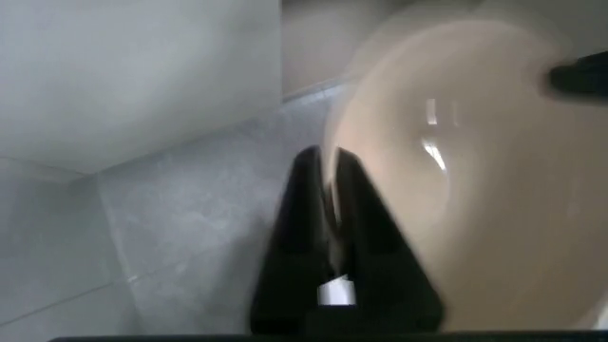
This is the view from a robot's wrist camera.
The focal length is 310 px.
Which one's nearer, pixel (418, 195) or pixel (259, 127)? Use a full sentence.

Comparing how far pixel (418, 195) and pixel (259, 127) are from the camera, the nearer is pixel (418, 195).

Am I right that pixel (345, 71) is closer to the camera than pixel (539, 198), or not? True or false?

false

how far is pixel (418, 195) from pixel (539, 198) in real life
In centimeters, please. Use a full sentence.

Measured point to point, pixel (539, 198) and pixel (418, 195) are 5.8 cm apart.

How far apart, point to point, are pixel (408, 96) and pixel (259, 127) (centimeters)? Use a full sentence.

The distance separating pixel (408, 96) and pixel (259, 127) is roughly 60.2 cm.

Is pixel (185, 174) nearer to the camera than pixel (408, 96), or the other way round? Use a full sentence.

Between pixel (185, 174) and pixel (408, 96), the nearer to the camera turns out to be pixel (408, 96).

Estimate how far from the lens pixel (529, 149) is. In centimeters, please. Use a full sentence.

The distance between the lens and pixel (529, 149) is 15.5 cm.

